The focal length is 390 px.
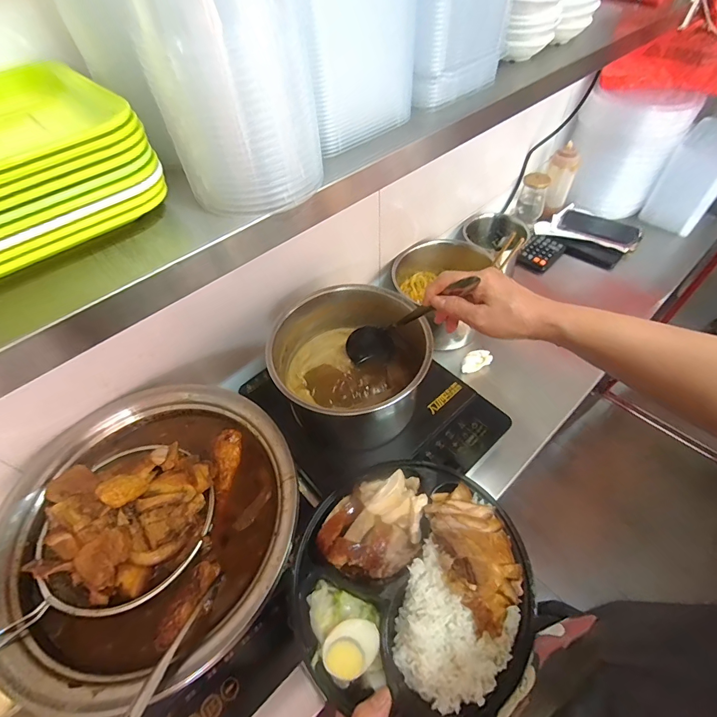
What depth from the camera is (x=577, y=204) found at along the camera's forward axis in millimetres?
1054

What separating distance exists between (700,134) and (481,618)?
1.206 m

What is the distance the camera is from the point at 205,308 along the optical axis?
1.979ft

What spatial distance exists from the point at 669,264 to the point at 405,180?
2.557 feet

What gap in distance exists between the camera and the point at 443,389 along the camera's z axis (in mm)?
635

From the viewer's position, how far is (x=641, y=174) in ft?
3.089

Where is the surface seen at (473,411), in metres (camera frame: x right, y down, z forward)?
(0.183, 0.085, 0.621)

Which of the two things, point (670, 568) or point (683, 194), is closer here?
point (683, 194)

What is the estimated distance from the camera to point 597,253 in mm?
930

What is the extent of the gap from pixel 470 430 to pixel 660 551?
120.9cm

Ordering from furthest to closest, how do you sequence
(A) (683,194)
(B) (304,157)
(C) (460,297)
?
(A) (683,194) → (C) (460,297) → (B) (304,157)

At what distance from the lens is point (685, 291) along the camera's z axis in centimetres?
114.7

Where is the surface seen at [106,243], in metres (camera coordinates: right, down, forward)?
(-0.172, -0.079, 0.267)

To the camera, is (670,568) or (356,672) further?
(670,568)

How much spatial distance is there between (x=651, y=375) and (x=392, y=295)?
12.93 inches

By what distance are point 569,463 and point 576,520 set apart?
0.204 metres

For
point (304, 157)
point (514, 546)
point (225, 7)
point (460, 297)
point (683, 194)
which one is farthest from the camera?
point (683, 194)

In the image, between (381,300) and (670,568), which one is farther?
(670,568)

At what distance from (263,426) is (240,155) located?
0.306 m

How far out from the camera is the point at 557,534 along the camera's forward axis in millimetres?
1410

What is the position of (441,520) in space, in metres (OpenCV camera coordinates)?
(0.075, 0.147, 0.354)

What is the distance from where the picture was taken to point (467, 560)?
32.5cm

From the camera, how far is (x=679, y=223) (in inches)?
37.79
